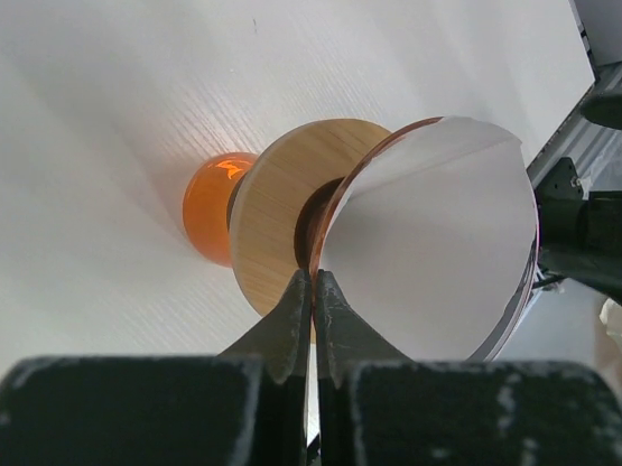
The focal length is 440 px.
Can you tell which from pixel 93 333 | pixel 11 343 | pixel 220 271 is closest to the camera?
pixel 11 343

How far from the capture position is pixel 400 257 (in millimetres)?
205

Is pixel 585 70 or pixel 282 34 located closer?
pixel 282 34

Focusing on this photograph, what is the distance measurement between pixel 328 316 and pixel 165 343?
0.263 meters

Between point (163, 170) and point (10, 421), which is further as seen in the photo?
point (163, 170)

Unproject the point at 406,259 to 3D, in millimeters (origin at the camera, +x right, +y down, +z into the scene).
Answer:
(45, 12, 205)

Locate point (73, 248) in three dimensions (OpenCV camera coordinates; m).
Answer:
(-0.158, 0.010, 0.293)

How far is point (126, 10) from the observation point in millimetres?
296

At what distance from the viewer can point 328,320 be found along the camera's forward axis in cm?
9.9

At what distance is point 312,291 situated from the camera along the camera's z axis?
12.4 centimetres

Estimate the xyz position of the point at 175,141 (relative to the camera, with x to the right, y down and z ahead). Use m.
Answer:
(-0.099, -0.067, 0.321)

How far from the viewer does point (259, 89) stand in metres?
0.350

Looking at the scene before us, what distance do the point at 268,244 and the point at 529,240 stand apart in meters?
0.122

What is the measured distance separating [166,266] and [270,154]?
15.6 cm

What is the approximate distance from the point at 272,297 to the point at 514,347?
0.447 metres

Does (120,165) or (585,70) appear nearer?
(120,165)

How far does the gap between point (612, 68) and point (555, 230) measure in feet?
1.081

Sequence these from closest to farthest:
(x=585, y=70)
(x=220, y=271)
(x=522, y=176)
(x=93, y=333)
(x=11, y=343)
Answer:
(x=522, y=176), (x=11, y=343), (x=93, y=333), (x=220, y=271), (x=585, y=70)

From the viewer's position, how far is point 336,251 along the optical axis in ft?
0.677

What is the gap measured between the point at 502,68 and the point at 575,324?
38.1 centimetres

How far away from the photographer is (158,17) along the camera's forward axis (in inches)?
12.08

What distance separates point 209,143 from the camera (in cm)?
33.3

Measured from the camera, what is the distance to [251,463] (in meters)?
0.038
